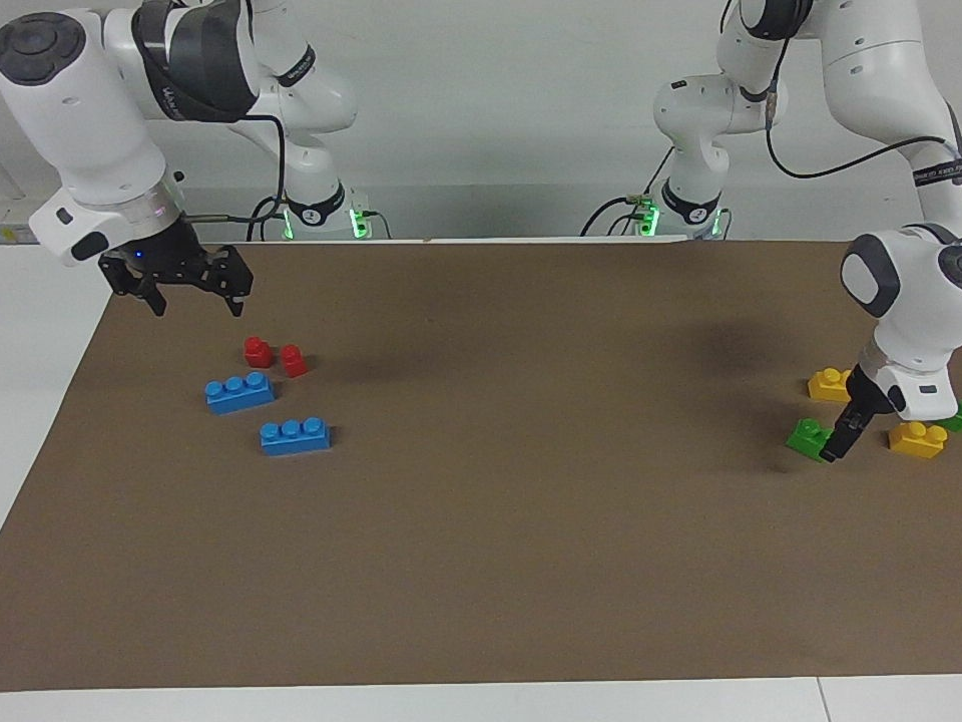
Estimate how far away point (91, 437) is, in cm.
96.6
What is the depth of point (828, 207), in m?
2.041
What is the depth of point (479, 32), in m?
1.531
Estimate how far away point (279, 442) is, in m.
0.943
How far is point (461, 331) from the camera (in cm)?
111.2
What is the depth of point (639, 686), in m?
0.780
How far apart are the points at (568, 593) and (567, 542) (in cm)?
7.1
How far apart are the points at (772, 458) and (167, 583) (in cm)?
90.4
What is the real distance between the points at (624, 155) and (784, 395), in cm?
106.1
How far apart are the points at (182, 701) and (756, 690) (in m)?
0.718
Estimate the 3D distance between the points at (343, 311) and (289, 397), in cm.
19.7
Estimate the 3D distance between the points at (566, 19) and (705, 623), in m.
1.372
